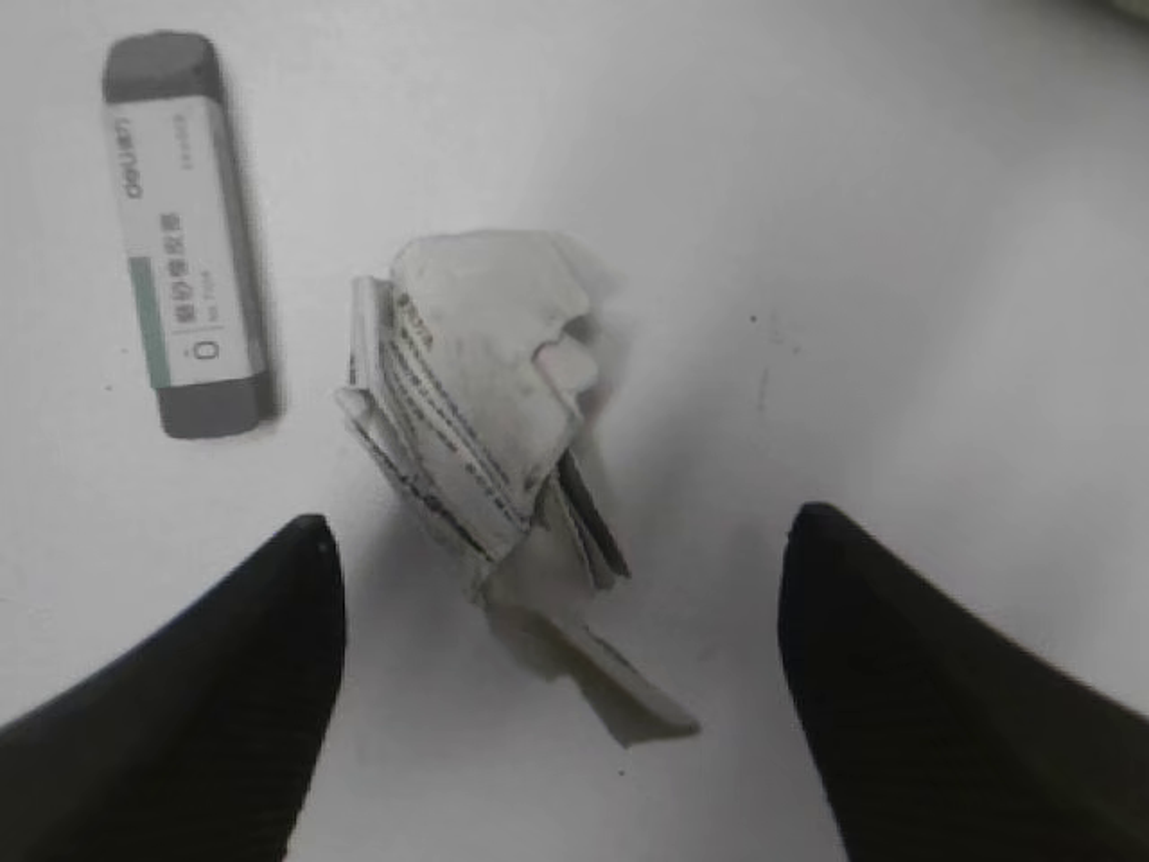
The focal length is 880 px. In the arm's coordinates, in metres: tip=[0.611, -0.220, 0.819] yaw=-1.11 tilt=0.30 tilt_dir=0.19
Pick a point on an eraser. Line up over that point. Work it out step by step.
Eraser: pixel (180, 333)
Spot straight below the gripper: (552, 524)
Error right in the image: about -0.057 m
Error up in the image: about 0.033 m
Image right, in the arm's axes = (cos(yaw), sin(yaw)) = (cos(-1.11), sin(-1.11)) = (0.445, -0.896)
Image up, in the arm's axes = (-sin(yaw), cos(yaw)) = (0.896, 0.445)
Move = error right * image right + error up * image up = -0.057 * (0.445, -0.896) + 0.033 * (0.896, 0.445) = (0.004, 0.066) m
Goal = tip + move = (0.611, -0.220) + (0.004, 0.066) = (0.615, -0.154) m
Length of the move = sqrt(0.004^2 + 0.066^2) = 0.066 m
Lined up already (within 0.02 m)? 0.066 >= 0.02, so no
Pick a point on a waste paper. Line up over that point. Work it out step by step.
Waste paper: pixel (494, 449)
Spot straight below the gripper: (552, 524)
Error right in the image: about -0.010 m
Error up in the image: about 0.014 m
Image right, in the arm's axes = (cos(yaw), sin(yaw)) = (cos(-1.11), sin(-1.11)) = (0.445, -0.896)
Image up, in the arm's axes = (-sin(yaw), cos(yaw)) = (0.896, 0.445)
Move = error right * image right + error up * image up = -0.010 * (0.445, -0.896) + 0.014 * (0.896, 0.445) = (0.008, 0.015) m
Goal = tip + move = (0.611, -0.220) + (0.008, 0.015) = (0.619, -0.205) m
Length of the move = sqrt(0.008^2 + 0.015^2) = 0.017 m
Lined up already (within 0.02 m)? 0.017 < 0.02, so yes
